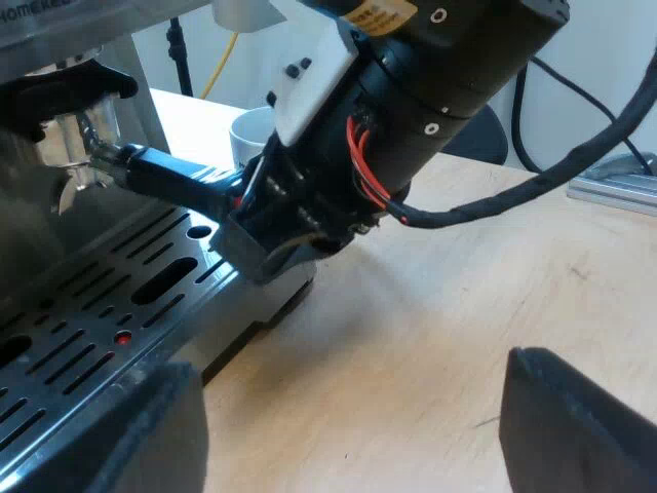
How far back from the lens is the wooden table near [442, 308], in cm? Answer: Maybe 47.8 centimeters.
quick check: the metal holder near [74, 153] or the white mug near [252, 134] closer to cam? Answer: Should be the metal holder.
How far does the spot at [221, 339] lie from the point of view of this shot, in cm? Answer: The camera is 40.7 centimeters from the spot at [221, 339].
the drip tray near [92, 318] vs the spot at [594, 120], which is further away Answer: That would be the spot at [594, 120].
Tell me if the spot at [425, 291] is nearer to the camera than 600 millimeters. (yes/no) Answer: Yes.
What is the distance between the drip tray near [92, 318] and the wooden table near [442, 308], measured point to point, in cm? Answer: Close to 24.9 centimeters.
